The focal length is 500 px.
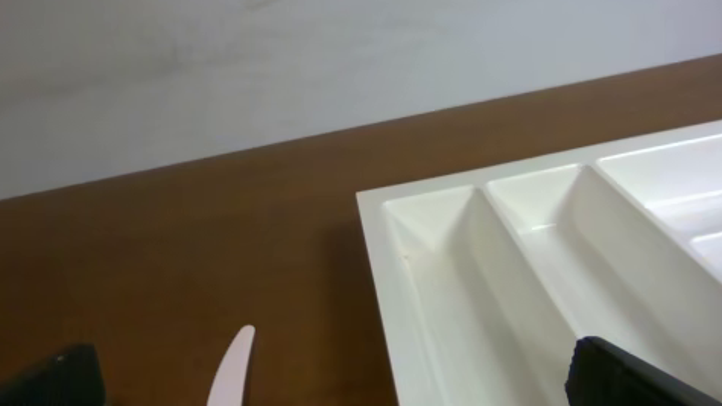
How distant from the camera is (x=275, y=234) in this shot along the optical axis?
0.45 m

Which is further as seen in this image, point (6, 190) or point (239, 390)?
point (6, 190)

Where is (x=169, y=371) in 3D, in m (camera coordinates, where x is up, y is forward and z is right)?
(-0.114, 0.330, -0.130)

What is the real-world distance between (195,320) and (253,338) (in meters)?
0.06

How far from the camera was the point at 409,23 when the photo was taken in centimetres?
57.1

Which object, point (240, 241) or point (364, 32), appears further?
point (364, 32)

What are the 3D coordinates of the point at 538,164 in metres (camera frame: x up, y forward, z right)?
(0.029, 0.383, 0.136)

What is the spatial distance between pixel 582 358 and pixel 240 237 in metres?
0.39

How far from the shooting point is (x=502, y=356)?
301 mm

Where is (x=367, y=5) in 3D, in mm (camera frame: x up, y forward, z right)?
(225, 556, 6)

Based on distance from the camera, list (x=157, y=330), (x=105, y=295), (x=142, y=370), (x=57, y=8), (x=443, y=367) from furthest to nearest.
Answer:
(x=57, y=8)
(x=105, y=295)
(x=157, y=330)
(x=142, y=370)
(x=443, y=367)

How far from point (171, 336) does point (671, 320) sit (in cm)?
32.7

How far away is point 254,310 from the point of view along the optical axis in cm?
36.8

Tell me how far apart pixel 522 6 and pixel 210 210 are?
0.42m

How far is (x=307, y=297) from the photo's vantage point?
37.2 cm

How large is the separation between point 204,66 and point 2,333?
0.34m

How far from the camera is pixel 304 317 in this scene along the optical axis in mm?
353

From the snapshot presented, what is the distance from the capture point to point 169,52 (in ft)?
1.83

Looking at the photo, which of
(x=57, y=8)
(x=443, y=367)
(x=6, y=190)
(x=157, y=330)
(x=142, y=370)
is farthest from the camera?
(x=6, y=190)

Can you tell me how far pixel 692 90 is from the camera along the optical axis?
1.821 feet

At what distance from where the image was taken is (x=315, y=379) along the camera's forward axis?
30.7 centimetres

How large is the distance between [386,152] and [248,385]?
12.15 inches
